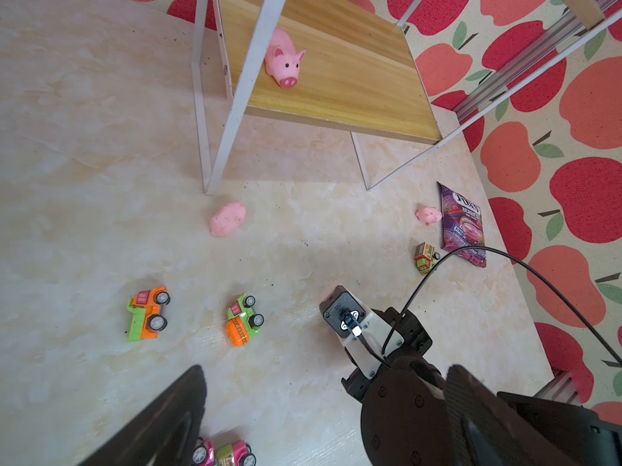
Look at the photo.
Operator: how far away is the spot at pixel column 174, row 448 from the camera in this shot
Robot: about 8.2 centimeters
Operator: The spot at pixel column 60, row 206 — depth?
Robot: about 28.4 centimeters
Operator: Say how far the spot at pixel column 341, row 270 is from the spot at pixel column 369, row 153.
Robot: about 25.0 centimeters
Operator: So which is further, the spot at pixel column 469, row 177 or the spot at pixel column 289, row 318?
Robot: the spot at pixel column 469, row 177
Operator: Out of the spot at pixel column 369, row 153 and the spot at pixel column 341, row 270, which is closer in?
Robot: the spot at pixel column 341, row 270
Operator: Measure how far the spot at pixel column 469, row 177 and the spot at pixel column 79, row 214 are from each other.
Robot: about 80.0 centimeters
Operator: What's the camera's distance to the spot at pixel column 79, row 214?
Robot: about 28.8 centimeters
